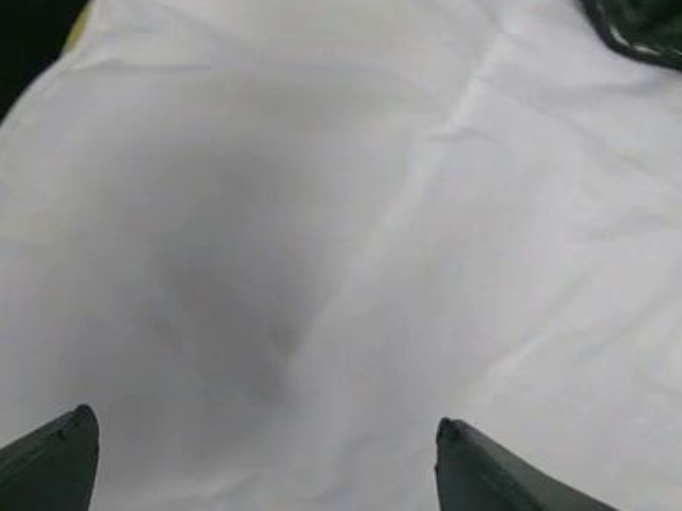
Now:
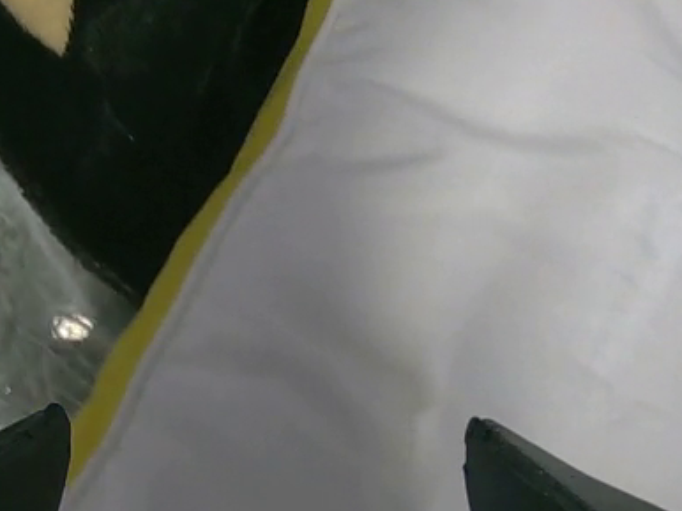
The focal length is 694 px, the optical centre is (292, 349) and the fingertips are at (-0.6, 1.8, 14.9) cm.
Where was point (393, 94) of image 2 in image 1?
[181, 17]
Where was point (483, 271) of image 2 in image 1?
[255, 175]
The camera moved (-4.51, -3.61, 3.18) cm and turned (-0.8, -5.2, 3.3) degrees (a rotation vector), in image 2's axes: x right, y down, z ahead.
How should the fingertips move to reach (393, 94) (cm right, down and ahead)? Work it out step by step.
Match in image 1: (181, 17)
Lens distortion: small
With the camera's turn undone = (181, 17) rotated by (0.8, 5.2, -3.3) degrees = (225, 14)
Shift in x = 225 - 393 = -168 px
Pixels from centre = 225 - 292 = -67 px
Depth = (focal length × move right - pixels from centre × move ahead) / shift = (694 × (-4.51) - (-67) × 3.18) / (-168) = (-3129.94 - (-213.06)) / (-168) = -2916.88 / (-168) = 17.4 cm
Right of the camera = (x - centre x) × depth / focal length = (393 - 292) × 17.4 / 694 = 2.5 cm
Down from the camera = (y - centre y) × depth / focal length = (94 - 349) × 17.4 / 694 = -6.4 cm
From the fingertips = (right, down, depth) - fingertips = (2.5, -6.4, 17.4) - (-0.6, 1.8, 14.9) = (3.1, -8.2, 2.5) cm
Would closing now pinch that exact spot? no
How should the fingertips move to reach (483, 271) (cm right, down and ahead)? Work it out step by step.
Match in image 1: (255, 175)
Lens distortion: small
With the camera's turn undone = (255, 175) rotated by (0.8, 5.2, -3.3) degrees = (308, 166)
Shift in x = 308 - 483 = -175 px
Pixels from centre = 308 - 292 = 16 px
Depth = (focal length × move right - pixels from centre × move ahead) / shift = (694 × (-4.51) - 16 × 3.18) / (-175) = (-3129.94 - 50.88) / (-175) = -3180.82 / (-175) = 18.2 cm
Right of the camera = (x - centre x) × depth / focal length = (483 - 292) × 18.2 / 694 = 5.0 cm
Down from the camera = (y - centre y) × depth / focal length = (271 - 349) × 18.2 / 694 = -2.0 cm
From the fingertips = (right, down, depth) - fingertips = (5.0, -2.0, 18.2) - (-0.6, 1.8, 14.9) = (5.6, -3.8, 3.3) cm
Would closing now pinch that exact spot? no
